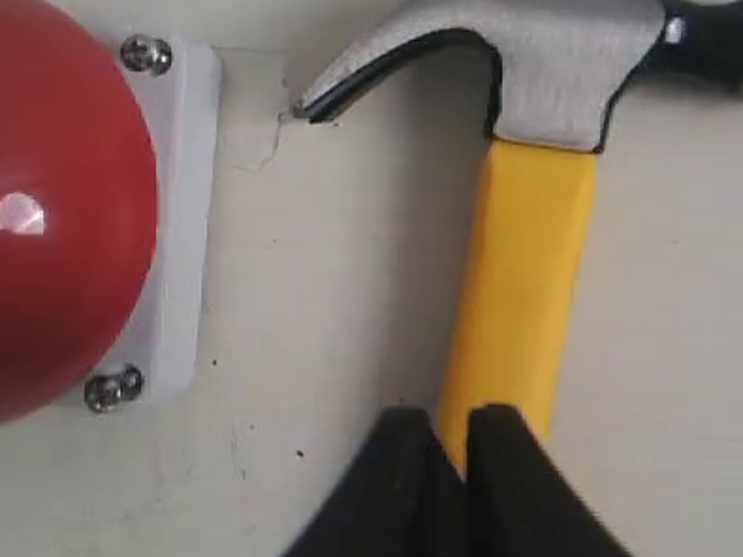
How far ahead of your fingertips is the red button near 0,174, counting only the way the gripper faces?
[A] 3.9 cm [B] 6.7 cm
B

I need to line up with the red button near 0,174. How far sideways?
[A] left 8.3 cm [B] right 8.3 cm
A

